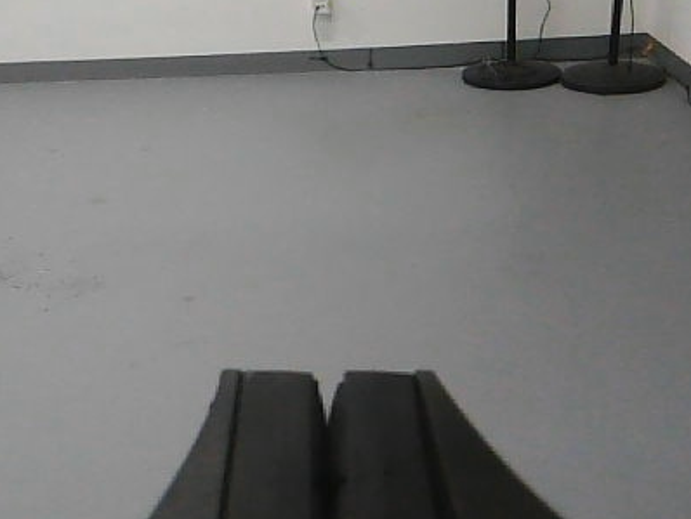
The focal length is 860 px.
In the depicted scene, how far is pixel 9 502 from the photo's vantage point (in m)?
1.47

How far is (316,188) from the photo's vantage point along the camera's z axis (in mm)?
2624

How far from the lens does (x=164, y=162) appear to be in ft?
9.52

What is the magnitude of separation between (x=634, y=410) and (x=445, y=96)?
2.00 meters

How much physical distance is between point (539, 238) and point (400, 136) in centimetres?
90.3

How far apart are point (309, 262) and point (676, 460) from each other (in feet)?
3.30

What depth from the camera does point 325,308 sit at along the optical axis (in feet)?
6.51

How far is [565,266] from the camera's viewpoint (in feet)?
6.88

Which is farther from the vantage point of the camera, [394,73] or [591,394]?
[394,73]

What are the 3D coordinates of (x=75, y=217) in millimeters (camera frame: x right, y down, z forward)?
(-796, -125, 2525)

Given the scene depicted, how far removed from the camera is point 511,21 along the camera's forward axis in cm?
350.1

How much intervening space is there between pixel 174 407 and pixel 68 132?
6.217 ft

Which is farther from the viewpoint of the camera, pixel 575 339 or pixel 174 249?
pixel 174 249

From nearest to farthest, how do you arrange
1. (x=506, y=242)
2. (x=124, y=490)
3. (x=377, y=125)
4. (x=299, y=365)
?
(x=124, y=490) < (x=299, y=365) < (x=506, y=242) < (x=377, y=125)

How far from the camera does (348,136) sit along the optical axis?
3027 millimetres

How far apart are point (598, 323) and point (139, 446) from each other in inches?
38.40

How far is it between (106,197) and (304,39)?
1.50 meters

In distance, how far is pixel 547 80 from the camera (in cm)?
343.7

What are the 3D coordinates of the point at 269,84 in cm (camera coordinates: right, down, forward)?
(-32.8, -76.8, 370.2)

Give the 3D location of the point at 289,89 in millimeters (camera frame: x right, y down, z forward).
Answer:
(-238, -725, 3604)

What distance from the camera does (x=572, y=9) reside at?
11.931 ft

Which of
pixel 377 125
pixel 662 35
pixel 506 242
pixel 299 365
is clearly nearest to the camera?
pixel 299 365

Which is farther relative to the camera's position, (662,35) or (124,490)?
(662,35)
